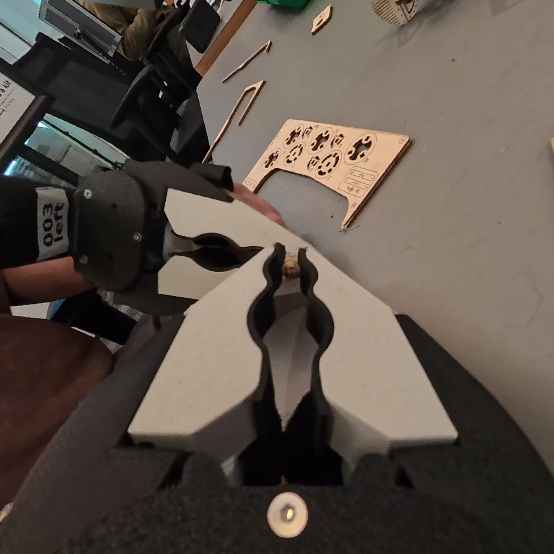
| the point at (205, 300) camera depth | 10.3 centimetres. |
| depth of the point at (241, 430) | 6.9 centimetres. |
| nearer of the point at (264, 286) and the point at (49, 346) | The point at (264, 286). |
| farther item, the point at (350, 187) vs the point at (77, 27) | The point at (77, 27). |
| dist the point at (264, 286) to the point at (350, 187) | 13.1 centimetres. |
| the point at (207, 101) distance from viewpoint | 61.3 centimetres. |
